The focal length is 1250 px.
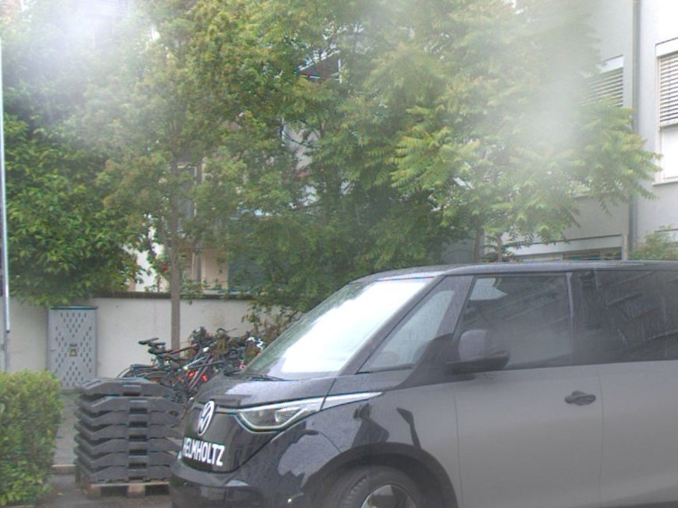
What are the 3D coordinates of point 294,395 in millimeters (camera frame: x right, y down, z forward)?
(-240, 743, 6935)

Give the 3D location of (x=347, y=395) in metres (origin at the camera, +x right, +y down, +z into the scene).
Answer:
(0.05, 0.75, 7.03)

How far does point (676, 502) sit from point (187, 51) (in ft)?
44.0

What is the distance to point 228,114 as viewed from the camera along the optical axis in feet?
67.0

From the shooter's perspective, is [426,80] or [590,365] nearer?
[590,365]

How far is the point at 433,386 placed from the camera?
7145mm

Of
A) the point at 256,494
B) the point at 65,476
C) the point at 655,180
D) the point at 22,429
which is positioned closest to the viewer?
the point at 256,494

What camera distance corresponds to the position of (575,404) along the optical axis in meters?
7.61

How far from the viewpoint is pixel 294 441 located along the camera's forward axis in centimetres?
692

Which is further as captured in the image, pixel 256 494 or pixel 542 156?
pixel 542 156

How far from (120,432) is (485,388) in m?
4.76

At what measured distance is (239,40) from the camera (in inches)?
748

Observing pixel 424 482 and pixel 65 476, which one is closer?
pixel 424 482

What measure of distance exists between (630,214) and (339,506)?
52.3ft

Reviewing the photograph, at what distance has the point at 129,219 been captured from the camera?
67.7 feet

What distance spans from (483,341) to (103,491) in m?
5.16

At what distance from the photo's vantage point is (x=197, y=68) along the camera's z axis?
1999cm

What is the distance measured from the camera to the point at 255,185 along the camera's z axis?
20.5 metres

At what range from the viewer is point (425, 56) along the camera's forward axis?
20440 mm

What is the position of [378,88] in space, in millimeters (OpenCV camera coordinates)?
(621, -2418, 19439)

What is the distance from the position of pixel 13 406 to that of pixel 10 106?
1380 cm

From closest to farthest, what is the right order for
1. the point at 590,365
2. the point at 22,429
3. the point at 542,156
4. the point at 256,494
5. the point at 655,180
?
the point at 256,494
the point at 590,365
the point at 22,429
the point at 542,156
the point at 655,180

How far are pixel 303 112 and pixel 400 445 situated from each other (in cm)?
1321
